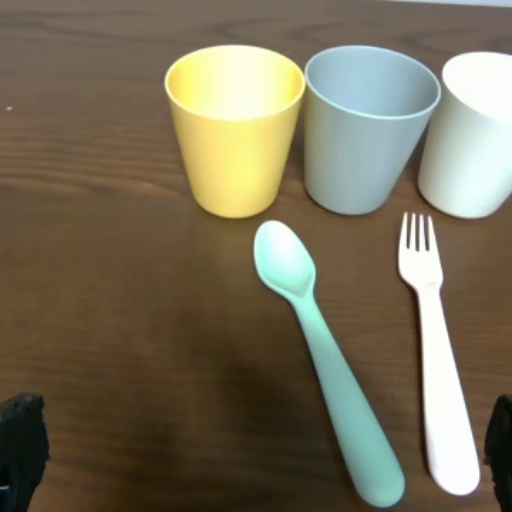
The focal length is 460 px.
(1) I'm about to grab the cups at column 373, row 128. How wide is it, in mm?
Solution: about 66 mm
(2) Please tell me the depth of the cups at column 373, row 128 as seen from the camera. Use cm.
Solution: about 24.1 cm
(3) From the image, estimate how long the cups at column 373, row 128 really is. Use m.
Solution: about 0.100 m
